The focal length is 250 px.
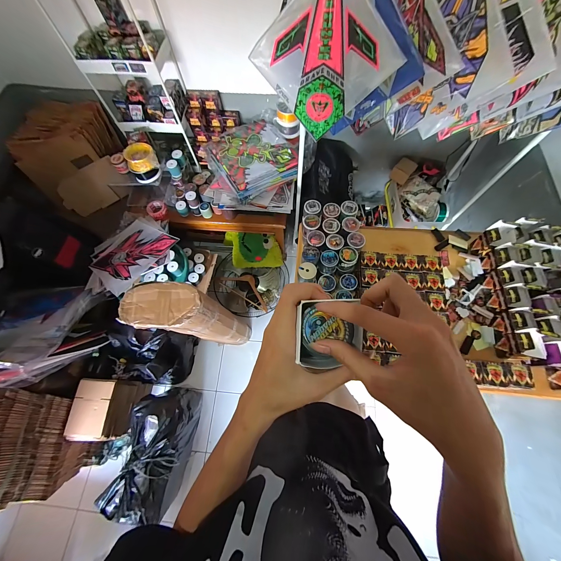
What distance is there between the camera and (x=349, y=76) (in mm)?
793

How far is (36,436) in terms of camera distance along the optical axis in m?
0.988

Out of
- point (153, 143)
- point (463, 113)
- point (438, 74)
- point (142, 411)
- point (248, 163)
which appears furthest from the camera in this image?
point (153, 143)

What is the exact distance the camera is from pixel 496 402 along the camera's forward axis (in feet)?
3.821

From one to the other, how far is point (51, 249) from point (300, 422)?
4.267ft

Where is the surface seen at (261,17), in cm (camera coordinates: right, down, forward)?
(-8.1, -111.4, 104.1)

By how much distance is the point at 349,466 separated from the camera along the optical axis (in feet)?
1.374

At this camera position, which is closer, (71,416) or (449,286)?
(449,286)

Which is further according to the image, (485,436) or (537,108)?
(537,108)

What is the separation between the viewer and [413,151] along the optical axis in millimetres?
1443

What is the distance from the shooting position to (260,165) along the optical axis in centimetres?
119.7

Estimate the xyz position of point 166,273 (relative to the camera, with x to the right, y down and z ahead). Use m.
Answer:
(-0.573, -0.035, 1.236)

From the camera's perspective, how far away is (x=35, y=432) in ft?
3.223

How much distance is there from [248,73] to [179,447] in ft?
5.768

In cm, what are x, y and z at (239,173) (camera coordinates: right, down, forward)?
(-20.0, -52.0, 118.9)

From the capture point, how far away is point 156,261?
43.97 inches

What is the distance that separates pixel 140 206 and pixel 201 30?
91.3 cm

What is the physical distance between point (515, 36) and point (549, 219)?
27.20 inches

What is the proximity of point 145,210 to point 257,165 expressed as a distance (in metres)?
0.709

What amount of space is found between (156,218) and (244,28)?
961 mm

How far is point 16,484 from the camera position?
3.022 ft

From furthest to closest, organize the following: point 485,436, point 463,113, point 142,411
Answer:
point 142,411, point 463,113, point 485,436

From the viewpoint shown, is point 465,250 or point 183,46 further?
point 183,46
